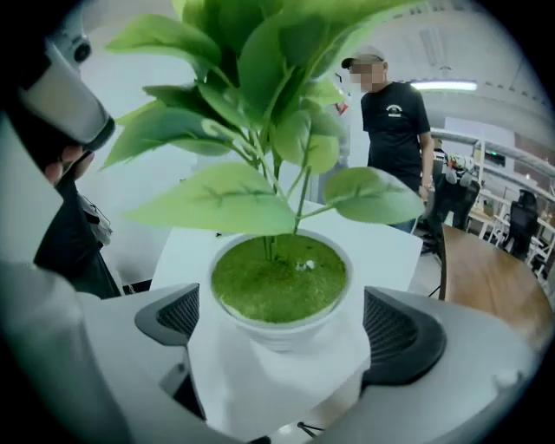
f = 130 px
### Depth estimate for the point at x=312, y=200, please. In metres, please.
0.732 m

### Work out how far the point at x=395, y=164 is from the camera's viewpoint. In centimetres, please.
57.8 cm

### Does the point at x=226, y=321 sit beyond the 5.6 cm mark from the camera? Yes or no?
yes

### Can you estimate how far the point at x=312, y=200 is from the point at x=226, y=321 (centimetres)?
69.9 cm

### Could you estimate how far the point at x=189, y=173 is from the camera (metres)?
0.746 m

